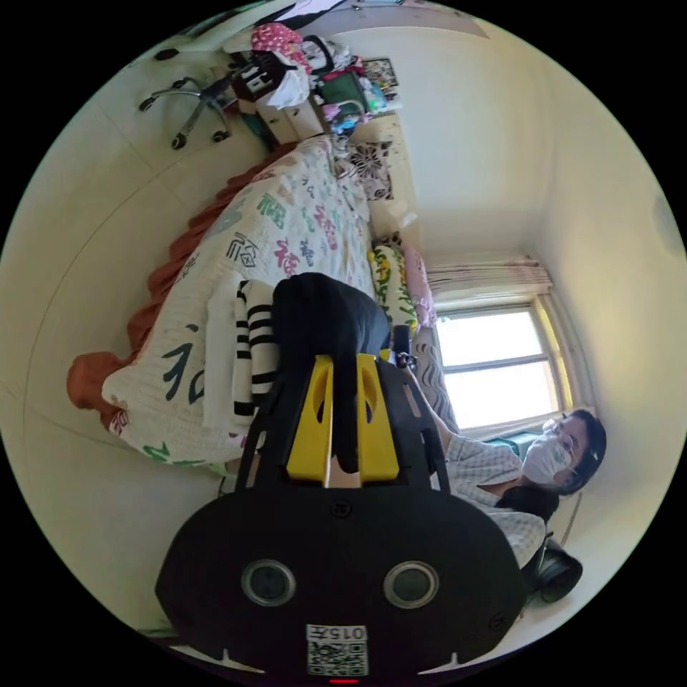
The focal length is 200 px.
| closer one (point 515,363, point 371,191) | Point 371,191 |
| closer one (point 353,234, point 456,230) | Point 353,234 |
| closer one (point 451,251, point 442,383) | Point 442,383 |
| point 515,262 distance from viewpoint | 2.07 m |
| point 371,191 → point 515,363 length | 2.59 m |
